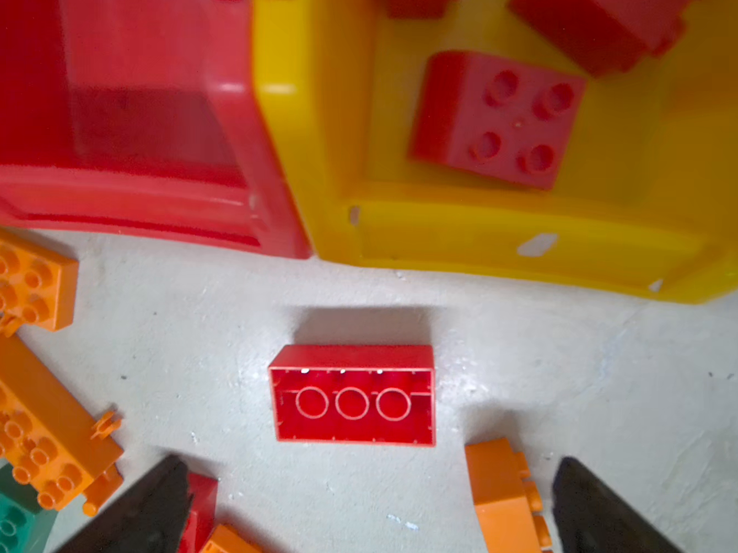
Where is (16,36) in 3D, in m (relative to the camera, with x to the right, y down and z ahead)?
(-0.120, -0.077, 0.127)

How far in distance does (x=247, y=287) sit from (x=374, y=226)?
0.08 meters

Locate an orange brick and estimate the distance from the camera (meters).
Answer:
(506, 516), 0.138 meters

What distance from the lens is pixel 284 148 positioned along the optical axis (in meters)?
0.08

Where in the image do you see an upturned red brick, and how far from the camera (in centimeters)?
(352, 402), 14.7 centimeters

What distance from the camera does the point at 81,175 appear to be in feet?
0.38

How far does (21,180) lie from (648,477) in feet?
0.85

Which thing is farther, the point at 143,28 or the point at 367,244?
the point at 143,28

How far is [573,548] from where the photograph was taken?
86 millimetres

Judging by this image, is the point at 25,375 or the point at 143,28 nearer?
the point at 143,28

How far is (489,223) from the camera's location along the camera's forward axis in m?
0.10

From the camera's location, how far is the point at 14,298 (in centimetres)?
17.1

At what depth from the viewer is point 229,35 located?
0.07 meters

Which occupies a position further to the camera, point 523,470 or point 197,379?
point 197,379

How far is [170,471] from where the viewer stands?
89 millimetres

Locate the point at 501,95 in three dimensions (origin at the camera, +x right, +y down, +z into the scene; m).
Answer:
(0.040, -0.051, 0.111)

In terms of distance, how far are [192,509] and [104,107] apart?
0.553ft

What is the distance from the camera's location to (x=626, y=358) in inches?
5.89

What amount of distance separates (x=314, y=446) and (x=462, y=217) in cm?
13.0
